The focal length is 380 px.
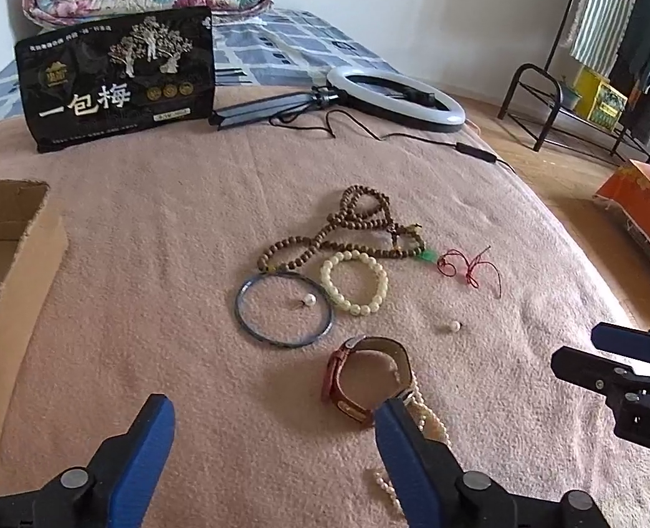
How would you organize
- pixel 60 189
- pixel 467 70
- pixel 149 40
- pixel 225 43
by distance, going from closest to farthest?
1. pixel 60 189
2. pixel 149 40
3. pixel 225 43
4. pixel 467 70

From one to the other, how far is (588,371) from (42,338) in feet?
1.12

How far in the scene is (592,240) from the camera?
121.0 centimetres

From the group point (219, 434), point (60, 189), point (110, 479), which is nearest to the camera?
point (110, 479)

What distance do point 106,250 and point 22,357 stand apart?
0.11 meters

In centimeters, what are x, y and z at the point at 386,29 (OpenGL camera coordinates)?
(32.2, 110.8, -156.7)

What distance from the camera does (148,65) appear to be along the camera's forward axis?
0.38 m

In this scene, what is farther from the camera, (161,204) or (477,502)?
(161,204)

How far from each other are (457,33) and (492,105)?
1.689 feet

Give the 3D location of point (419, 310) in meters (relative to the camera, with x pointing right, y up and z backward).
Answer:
(0.077, -0.036, -0.302)

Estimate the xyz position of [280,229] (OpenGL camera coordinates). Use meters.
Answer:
(-0.038, 0.030, -0.334)

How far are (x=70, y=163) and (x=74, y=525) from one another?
41.9cm

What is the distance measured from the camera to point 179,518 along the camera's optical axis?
16.2cm

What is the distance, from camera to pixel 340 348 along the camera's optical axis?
0.791ft

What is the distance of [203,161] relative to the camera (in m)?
0.39

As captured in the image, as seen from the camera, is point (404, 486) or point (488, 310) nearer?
point (404, 486)

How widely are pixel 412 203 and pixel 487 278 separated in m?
0.12

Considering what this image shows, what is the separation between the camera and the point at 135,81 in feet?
1.24

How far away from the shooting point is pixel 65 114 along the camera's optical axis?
0.35 metres

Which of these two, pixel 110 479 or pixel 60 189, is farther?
pixel 60 189

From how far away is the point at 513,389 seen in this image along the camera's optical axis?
27.0cm

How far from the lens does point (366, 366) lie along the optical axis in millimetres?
256

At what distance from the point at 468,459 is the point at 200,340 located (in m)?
0.20
